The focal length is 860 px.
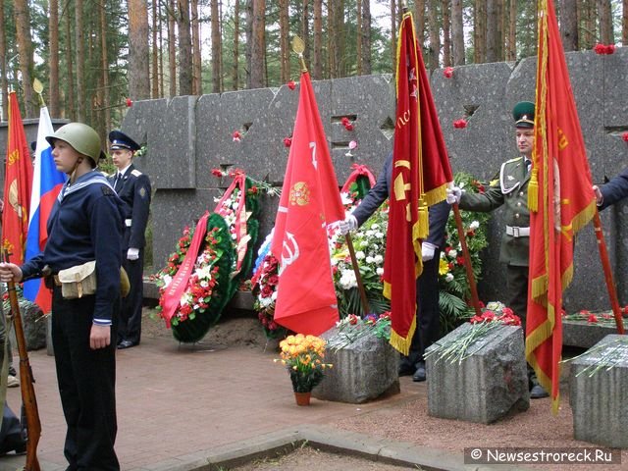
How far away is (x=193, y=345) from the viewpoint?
938 centimetres

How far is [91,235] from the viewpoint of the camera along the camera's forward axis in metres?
4.52

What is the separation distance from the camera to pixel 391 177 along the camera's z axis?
6.88 m

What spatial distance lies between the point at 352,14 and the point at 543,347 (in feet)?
82.0

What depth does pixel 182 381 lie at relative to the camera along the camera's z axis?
7508mm

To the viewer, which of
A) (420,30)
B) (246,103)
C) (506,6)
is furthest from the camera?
(506,6)

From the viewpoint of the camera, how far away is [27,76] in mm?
19594

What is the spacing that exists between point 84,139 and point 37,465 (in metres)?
1.80

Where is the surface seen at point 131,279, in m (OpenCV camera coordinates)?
(-1.93, 0.46, 9.14)

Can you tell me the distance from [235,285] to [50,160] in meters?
3.09

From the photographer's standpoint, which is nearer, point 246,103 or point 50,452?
point 50,452

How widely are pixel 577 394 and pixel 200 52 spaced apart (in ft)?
81.9

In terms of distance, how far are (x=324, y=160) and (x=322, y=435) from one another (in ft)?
8.69

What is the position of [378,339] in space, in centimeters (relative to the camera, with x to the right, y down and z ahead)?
(49, 78, 652)

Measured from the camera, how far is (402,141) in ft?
20.3

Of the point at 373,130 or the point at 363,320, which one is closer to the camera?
the point at 363,320

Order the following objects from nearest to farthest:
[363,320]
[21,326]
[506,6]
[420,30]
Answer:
[21,326], [363,320], [420,30], [506,6]

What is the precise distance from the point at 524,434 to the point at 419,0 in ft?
56.2

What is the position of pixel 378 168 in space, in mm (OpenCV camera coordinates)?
(673, -704, 9039)

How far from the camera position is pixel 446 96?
27.8 ft

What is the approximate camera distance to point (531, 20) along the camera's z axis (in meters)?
24.0

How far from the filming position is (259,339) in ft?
30.6

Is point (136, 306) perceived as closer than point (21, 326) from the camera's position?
No
